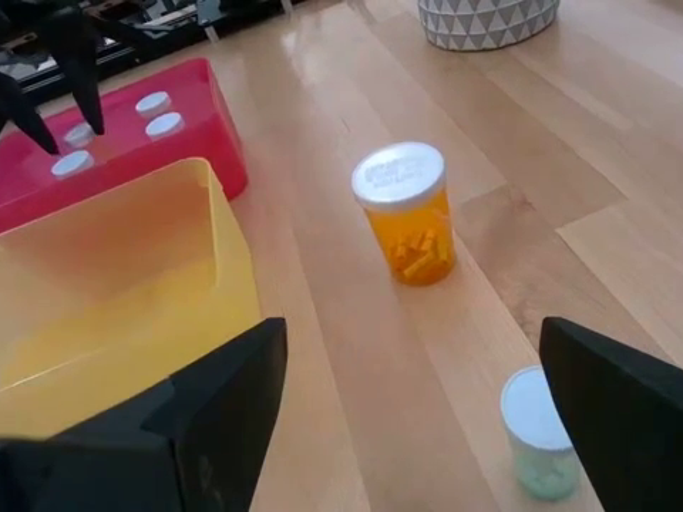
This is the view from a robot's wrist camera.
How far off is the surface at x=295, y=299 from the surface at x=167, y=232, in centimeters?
I'd say 10.1 centimeters.

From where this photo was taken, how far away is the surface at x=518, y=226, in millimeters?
The camera is 256 millimeters from the surface at x=518, y=226.

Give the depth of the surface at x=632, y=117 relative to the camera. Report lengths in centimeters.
Somewhere near 28.8 centimeters.

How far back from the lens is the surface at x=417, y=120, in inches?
Looks like 14.2 inches.

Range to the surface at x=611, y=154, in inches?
10.7 inches from the camera.

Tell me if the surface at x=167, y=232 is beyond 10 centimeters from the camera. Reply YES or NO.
YES

